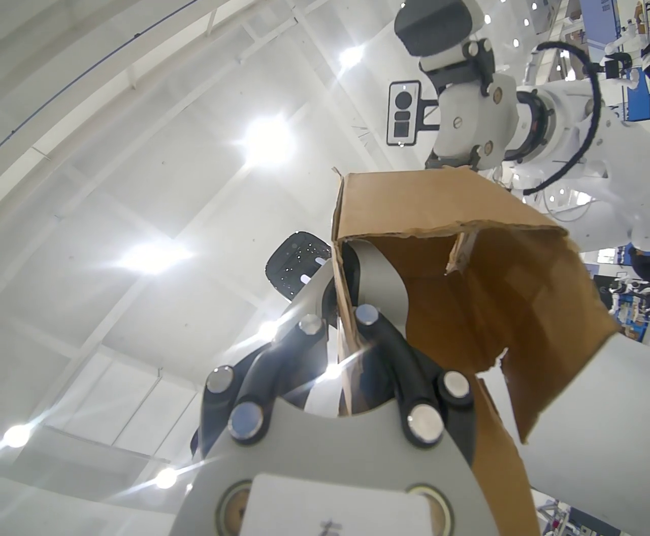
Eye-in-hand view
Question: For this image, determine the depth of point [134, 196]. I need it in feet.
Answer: 10.9 feet.

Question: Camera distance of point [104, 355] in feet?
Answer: 12.0 feet.

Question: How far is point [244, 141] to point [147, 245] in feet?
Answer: 7.1 feet.

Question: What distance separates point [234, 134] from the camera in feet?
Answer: 11.6 feet.

